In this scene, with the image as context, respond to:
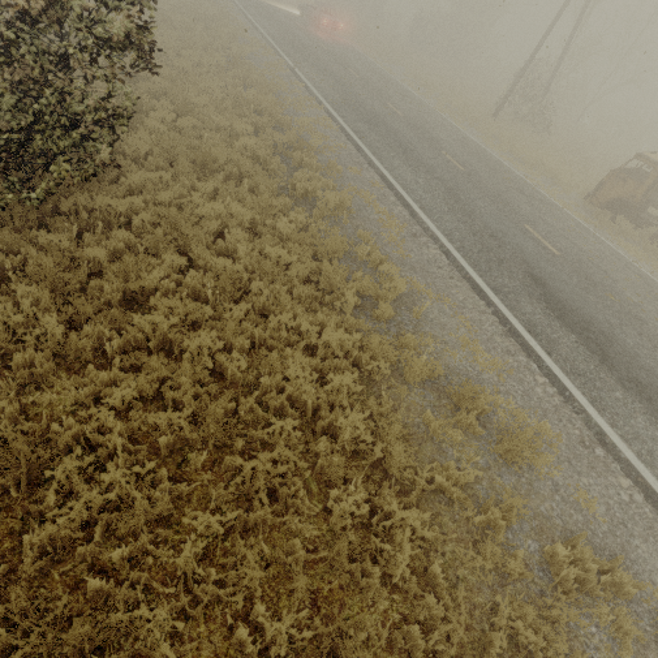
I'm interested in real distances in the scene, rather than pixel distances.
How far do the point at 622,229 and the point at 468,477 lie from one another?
1413 centimetres

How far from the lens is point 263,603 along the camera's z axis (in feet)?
14.6

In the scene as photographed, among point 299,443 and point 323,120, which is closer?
point 299,443

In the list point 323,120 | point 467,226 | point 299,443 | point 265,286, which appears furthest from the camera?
point 323,120

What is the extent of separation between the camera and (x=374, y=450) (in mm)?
5581

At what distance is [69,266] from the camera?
6.70m

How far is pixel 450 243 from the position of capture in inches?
414

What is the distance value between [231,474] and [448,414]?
3.45 meters

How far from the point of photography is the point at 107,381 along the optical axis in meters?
5.41

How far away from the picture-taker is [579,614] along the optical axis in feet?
16.6

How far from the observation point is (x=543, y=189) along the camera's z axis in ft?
54.0

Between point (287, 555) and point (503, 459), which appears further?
point (503, 459)

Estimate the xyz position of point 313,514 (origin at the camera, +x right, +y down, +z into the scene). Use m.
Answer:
(-0.18, 2.12, 4.96)

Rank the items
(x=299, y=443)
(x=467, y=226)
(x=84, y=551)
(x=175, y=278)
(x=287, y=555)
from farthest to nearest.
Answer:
(x=467, y=226) → (x=175, y=278) → (x=299, y=443) → (x=287, y=555) → (x=84, y=551)

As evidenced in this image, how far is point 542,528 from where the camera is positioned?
5.72 m

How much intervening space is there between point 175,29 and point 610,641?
74.8 feet

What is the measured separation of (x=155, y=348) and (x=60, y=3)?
4746 millimetres

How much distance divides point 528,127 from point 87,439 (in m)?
26.9

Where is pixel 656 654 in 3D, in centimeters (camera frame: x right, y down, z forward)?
(374, 370, 499)

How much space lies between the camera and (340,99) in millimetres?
17010

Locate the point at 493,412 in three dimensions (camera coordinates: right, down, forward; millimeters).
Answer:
(2712, 1355, 6967)

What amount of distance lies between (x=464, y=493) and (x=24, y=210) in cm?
812
